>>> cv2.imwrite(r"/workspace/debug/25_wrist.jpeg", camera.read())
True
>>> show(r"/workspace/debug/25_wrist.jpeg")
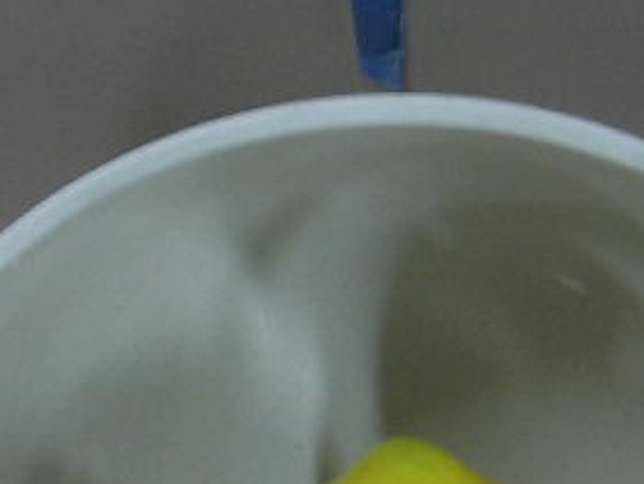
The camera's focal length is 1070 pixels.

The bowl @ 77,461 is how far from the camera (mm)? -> It's 182 mm away.
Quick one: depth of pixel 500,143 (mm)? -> Approximately 189 mm.
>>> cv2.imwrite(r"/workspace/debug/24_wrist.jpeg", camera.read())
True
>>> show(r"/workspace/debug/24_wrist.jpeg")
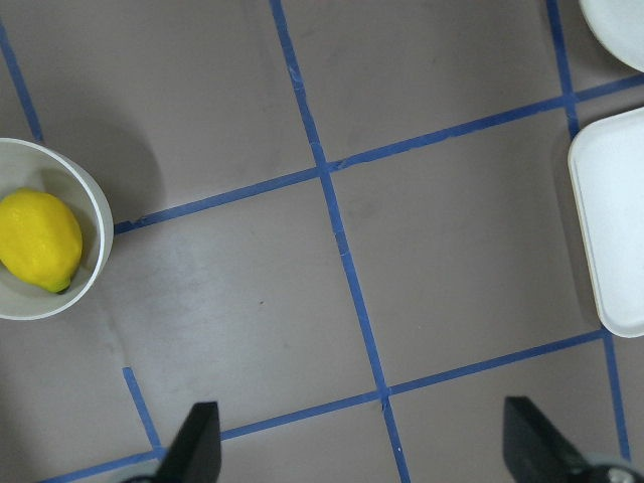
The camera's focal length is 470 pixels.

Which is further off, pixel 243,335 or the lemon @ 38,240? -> Pixel 243,335 is the farther one.
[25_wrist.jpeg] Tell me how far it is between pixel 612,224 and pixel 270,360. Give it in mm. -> About 66 mm apart.
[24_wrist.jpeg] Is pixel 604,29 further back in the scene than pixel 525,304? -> nope
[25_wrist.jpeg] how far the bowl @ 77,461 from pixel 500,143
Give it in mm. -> Just about 92 mm.
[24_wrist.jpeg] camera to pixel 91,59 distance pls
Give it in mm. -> Depth: 418 mm.
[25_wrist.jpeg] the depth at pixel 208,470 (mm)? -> About 194 mm from the camera.
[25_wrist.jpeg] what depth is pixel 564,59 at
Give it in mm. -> The depth is 190 mm.
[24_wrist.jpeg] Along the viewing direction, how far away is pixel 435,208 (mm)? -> The camera is 450 mm from pixel 435,208.
